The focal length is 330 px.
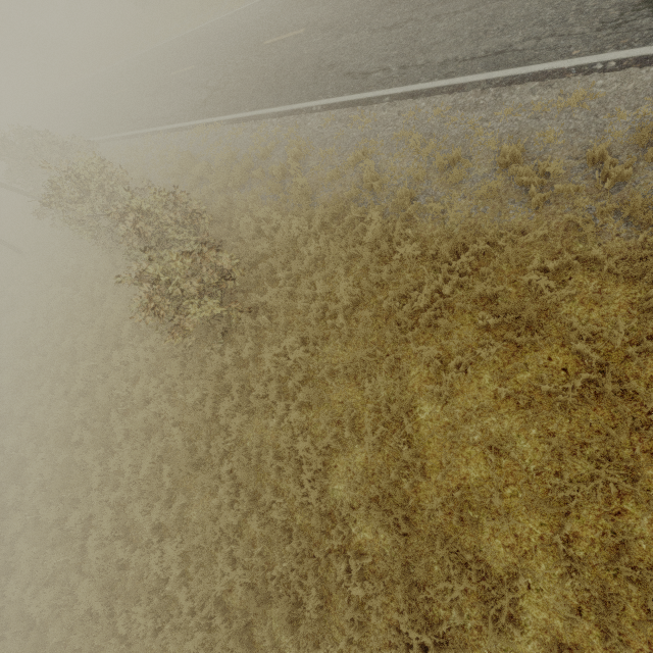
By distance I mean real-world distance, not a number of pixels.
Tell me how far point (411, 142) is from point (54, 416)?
1490 centimetres

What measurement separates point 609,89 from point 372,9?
8169 mm

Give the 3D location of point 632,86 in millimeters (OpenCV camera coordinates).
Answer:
(5780, -4545, 6176)

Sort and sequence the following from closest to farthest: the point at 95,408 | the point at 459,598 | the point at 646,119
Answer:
the point at 459,598, the point at 646,119, the point at 95,408

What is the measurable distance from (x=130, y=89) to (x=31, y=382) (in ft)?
60.4

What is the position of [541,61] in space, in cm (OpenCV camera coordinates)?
(468, -577, 711)

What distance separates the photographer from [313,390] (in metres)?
7.05

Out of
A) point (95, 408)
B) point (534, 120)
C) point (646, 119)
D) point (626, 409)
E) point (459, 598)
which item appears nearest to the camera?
point (626, 409)

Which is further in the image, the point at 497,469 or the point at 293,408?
the point at 293,408

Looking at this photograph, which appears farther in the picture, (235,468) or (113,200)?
(113,200)

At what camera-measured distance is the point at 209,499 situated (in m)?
7.80

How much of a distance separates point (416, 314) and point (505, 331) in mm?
1684

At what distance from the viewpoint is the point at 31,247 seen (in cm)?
2000

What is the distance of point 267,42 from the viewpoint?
1345 cm

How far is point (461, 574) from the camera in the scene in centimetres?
497

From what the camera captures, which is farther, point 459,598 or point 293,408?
point 293,408

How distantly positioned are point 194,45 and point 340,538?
2347 centimetres

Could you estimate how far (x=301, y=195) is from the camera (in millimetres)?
8992

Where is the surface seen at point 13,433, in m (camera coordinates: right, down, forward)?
(-12.15, 4.14, 12.69)

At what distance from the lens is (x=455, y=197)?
7199 millimetres

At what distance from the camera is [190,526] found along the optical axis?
7125mm

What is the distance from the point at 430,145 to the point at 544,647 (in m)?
9.19

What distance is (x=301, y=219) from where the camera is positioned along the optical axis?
8.88m
